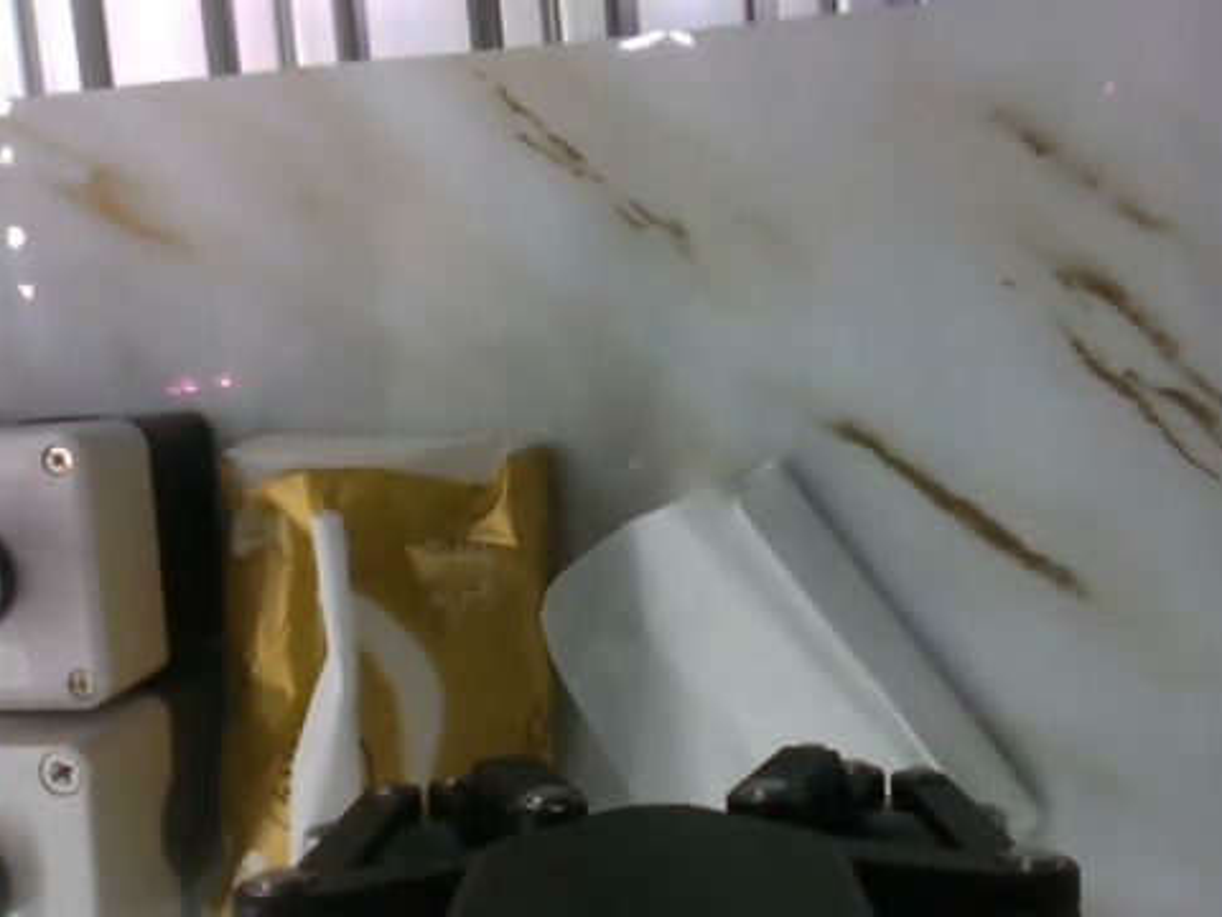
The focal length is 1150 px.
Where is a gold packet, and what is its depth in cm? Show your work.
Location: (446, 536)
Opposite edges: (227, 667), (548, 667)
Size in pixels = 548 − 227 = 321 px
Physical size ≈ 8.6 cm
Distance = focal length × physical size / size in pixels = 1150 × 8.6 / 321 = 30.8 cm
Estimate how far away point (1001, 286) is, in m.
0.329
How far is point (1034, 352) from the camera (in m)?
0.331
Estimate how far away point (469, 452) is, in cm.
31.4
